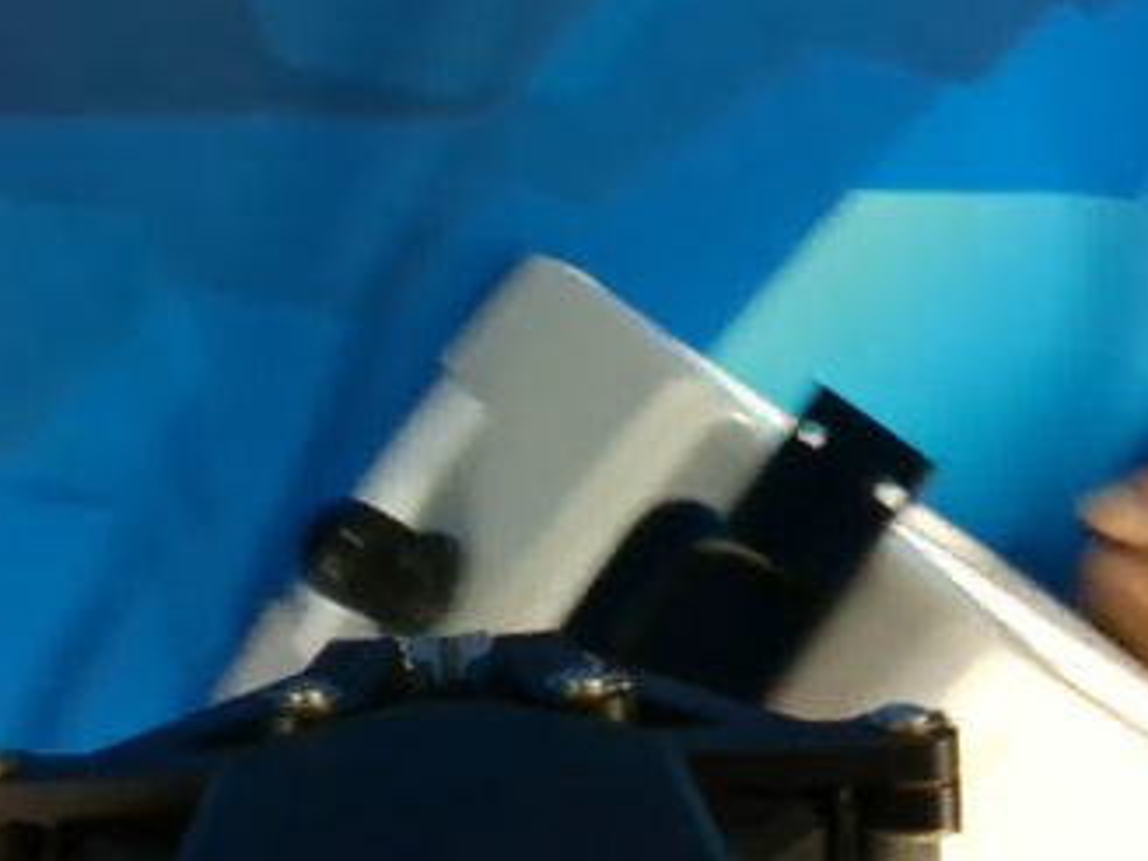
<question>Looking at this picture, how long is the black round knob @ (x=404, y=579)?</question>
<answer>Taking its longest dimension, the black round knob @ (x=404, y=579) measures about 0.038 m.</answer>
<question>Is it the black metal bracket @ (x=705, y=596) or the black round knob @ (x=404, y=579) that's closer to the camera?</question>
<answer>Between the black metal bracket @ (x=705, y=596) and the black round knob @ (x=404, y=579), the one closer to the camera is the black metal bracket.</answer>
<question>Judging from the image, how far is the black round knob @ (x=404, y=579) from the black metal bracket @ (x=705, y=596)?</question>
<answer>The black metal bracket @ (x=705, y=596) lies at a distance from the black round knob @ (x=404, y=579) of about 0.087 m.</answer>
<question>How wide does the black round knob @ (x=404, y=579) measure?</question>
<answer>For the black round knob @ (x=404, y=579), the width is 0.023 m.</answer>
